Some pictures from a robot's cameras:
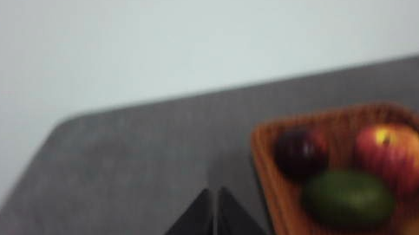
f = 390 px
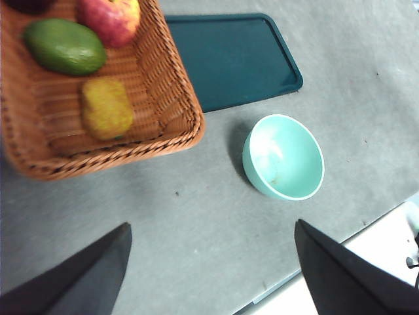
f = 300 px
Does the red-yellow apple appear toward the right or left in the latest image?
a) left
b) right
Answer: a
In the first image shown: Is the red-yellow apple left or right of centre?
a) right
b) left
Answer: a
